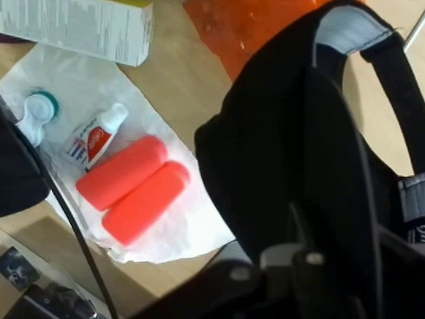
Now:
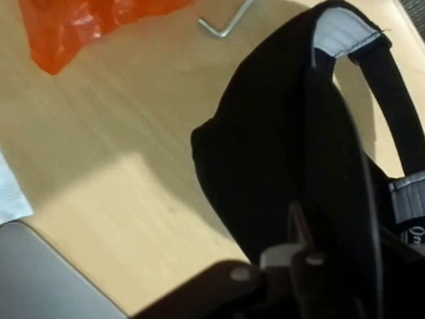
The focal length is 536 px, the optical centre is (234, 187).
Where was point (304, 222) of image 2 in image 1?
on the gripper
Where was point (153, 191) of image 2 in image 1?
hidden
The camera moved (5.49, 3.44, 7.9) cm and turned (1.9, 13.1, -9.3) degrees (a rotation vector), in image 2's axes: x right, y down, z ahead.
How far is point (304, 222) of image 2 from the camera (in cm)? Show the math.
Match in image 1: it moves with the camera, so can't triangulate
Depth by eye ≈ 15.1 cm
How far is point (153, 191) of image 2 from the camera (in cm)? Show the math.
Match in image 1: hidden, so can't triangulate
Depth by eye ≈ 45.9 cm
